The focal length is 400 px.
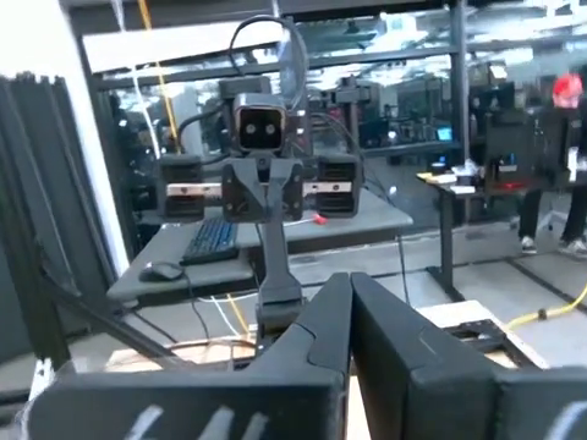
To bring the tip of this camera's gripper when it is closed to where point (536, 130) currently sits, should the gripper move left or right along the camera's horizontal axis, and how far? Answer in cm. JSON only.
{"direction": "right", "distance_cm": 125.5}

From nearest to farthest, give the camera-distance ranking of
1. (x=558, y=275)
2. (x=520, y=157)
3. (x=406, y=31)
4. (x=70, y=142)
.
(x=520, y=157) → (x=558, y=275) → (x=70, y=142) → (x=406, y=31)

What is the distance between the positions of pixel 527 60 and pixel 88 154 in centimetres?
377.9

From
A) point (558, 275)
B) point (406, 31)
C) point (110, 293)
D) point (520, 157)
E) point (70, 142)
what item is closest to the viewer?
point (110, 293)

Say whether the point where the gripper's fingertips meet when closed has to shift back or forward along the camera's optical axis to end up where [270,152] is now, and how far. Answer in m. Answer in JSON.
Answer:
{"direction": "forward", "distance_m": 0.281}

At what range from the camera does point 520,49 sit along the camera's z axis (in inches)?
130.71

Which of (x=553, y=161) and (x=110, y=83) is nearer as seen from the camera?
(x=553, y=161)

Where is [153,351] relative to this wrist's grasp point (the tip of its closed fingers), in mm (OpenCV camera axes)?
(-239, 191, 534)

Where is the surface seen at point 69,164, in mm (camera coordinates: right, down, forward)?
(-1654, -412, 3008)

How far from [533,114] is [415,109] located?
5.334 ft

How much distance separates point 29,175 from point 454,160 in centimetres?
333.5

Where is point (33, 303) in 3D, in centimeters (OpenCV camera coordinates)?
(-37.9, 12.3, 59.7)

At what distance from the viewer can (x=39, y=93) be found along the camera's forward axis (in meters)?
2.850

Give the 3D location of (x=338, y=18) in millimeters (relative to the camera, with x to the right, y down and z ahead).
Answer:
(393, -1747, 3406)

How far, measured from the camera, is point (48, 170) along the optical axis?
2834 mm

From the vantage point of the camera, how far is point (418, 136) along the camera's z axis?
3.568 metres

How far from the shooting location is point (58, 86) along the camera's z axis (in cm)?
305.8

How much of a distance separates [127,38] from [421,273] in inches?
121.07

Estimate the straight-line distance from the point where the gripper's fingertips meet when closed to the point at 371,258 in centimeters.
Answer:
327.4

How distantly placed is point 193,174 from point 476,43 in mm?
3739

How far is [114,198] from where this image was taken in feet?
11.231

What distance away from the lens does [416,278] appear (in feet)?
9.498

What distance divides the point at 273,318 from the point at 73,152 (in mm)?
3024

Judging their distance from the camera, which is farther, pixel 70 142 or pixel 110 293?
pixel 70 142

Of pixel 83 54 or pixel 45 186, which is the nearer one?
pixel 45 186

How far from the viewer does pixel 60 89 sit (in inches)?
120.49

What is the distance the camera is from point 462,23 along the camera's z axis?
3307 mm
